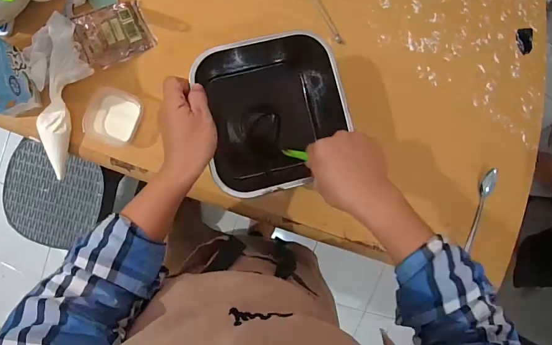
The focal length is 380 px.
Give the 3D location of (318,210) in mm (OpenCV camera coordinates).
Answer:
(66, 58, 583)

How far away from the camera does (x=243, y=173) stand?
563mm

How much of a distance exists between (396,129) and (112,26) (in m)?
0.464

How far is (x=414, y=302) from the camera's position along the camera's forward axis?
0.335 meters

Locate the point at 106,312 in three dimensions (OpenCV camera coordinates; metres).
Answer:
(-0.149, 0.132, 0.308)

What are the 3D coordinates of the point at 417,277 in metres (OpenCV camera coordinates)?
(0.137, 0.096, 0.330)

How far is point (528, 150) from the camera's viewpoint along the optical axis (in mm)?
637

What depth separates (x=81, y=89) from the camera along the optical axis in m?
0.493

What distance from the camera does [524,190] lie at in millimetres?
644

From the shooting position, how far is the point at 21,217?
0.735 meters

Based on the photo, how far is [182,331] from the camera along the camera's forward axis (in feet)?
0.824

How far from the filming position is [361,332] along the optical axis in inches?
51.72

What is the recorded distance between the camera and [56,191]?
0.766m
